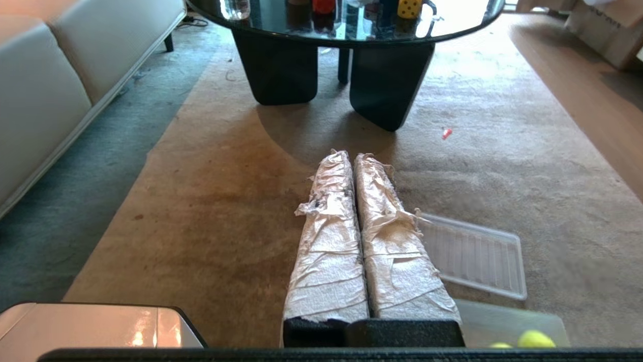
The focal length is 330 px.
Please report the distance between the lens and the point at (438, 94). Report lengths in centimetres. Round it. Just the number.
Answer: 135
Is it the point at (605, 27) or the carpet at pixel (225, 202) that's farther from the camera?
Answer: point at (605, 27)
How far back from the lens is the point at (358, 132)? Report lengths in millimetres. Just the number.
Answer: 1171
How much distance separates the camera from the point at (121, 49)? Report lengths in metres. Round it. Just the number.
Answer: 1.06
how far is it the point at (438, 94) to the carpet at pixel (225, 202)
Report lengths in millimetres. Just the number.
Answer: 961
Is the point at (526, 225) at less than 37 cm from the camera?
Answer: No
